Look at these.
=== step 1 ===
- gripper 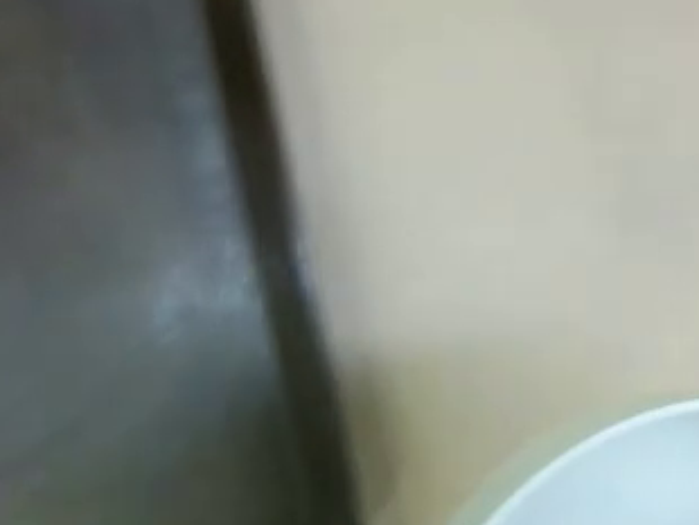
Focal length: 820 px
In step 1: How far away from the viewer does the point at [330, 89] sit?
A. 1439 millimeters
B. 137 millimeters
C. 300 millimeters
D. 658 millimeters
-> C
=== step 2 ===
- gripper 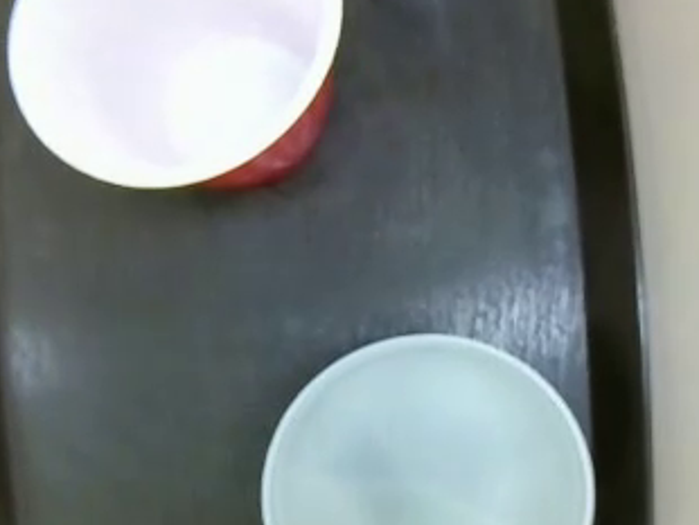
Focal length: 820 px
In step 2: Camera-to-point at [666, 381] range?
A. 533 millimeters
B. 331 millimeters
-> B
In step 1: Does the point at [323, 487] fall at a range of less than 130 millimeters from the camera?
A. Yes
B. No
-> B
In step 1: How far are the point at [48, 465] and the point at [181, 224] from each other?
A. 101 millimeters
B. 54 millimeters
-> A
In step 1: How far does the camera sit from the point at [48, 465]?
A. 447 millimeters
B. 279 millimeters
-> B
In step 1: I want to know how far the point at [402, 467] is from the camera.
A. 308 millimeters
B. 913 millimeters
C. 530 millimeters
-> A
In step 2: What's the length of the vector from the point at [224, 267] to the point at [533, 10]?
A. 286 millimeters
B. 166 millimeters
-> B
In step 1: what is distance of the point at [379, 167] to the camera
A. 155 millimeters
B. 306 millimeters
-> B
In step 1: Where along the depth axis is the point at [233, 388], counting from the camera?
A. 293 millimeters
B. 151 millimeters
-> A
